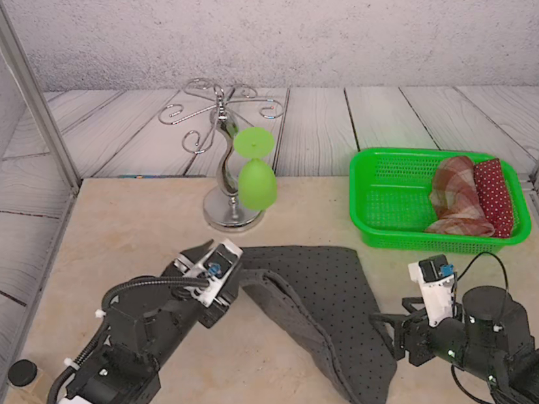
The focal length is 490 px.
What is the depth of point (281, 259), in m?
1.051
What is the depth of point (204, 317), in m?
0.690
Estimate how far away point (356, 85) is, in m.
1.081
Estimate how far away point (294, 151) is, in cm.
121.5
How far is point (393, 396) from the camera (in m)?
0.887
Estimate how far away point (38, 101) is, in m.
1.071
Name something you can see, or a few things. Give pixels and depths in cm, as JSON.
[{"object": "silver wire glass rack", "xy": [223, 212], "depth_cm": 116.7}, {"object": "small bottle black cap", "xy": [22, 372], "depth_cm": 81.1}, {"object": "green plastic wine glass", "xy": [257, 187], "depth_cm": 100.3}, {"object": "brown plaid rolled skirt", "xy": [455, 196], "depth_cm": 106.2}, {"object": "green plastic basket", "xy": [390, 189], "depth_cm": 120.2}, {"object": "red dotted rolled skirt", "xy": [493, 195], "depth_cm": 107.1}]
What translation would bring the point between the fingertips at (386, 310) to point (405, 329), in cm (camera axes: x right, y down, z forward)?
0.7, 0.8, -9.4
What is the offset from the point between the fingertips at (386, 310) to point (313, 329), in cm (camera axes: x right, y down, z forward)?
-11.3, 3.4, 1.9
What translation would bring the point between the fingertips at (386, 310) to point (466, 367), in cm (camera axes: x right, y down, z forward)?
7.5, 4.7, -13.5
